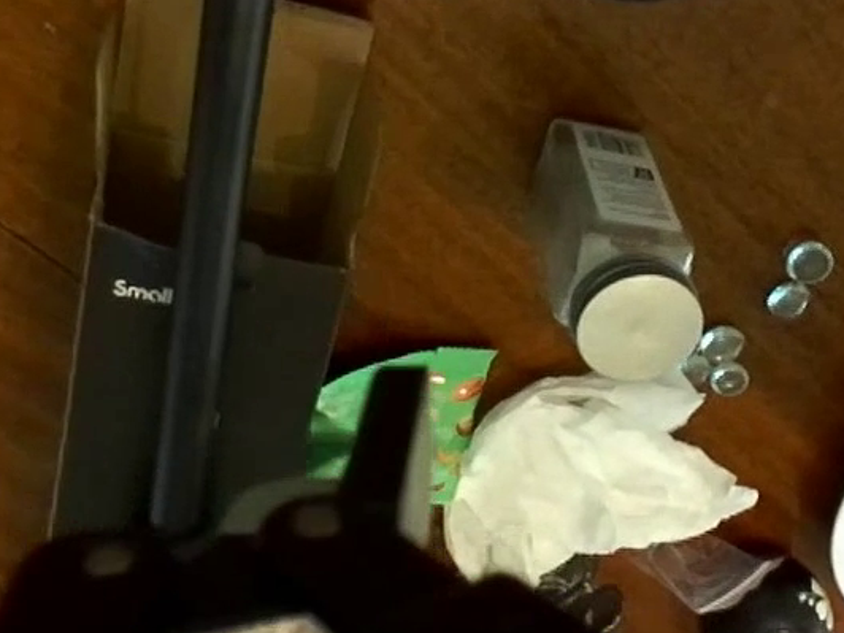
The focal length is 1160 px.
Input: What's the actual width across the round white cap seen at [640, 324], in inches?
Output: 1.6 inches
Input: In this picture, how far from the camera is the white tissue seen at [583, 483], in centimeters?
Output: 53.2 centimeters
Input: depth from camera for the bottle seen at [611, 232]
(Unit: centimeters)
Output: 38.7 centimeters
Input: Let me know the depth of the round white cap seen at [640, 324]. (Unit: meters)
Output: 0.378 meters
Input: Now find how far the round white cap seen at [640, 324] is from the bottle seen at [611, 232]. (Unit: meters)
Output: 0.033 meters
